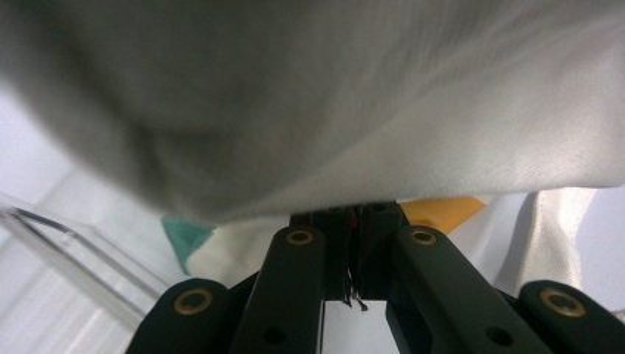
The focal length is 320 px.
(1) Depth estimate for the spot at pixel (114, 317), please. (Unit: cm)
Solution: 15.8 centimetres
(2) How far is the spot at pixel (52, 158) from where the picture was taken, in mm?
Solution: 205 millimetres
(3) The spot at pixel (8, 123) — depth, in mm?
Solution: 223 millimetres
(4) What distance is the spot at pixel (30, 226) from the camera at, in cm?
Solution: 18.6 centimetres
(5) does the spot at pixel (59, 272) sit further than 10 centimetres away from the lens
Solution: yes
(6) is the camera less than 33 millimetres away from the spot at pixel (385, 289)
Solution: no
